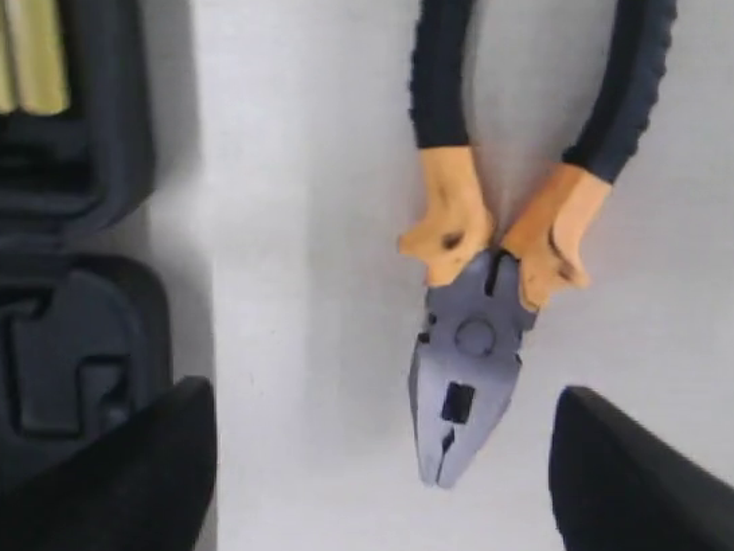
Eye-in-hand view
the spot at pixel (55, 160) camera depth: 15.4 cm
depth to the spot at pixel (464, 88): 15.6 cm
camera-to-spot at pixel (57, 194) distance: 14.4 cm
more distant: the spot at pixel (433, 258) or the spot at pixel (227, 479): the spot at pixel (227, 479)
